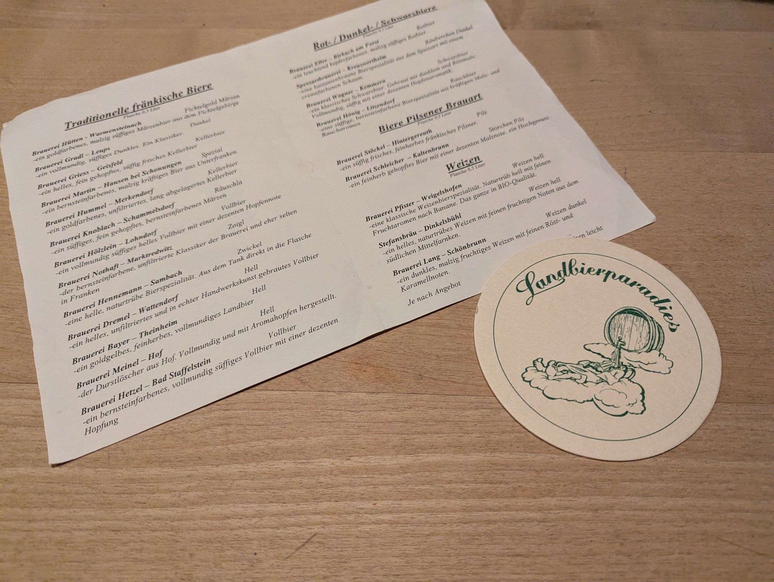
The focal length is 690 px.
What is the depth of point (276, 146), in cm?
34.1
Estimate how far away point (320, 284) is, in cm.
30.7
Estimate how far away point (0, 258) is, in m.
0.316
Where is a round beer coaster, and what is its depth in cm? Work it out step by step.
Position in the image: (598, 350)
Opposite edges: (484, 287), (707, 410)
Size in the image = √((707 - 484)² + (410 - 287)²) = 255 px
Physical size ≈ 10.6 cm
Depth = focal length · physical size / size in the image = 690 · 10.6 / 255 = 28.7 cm
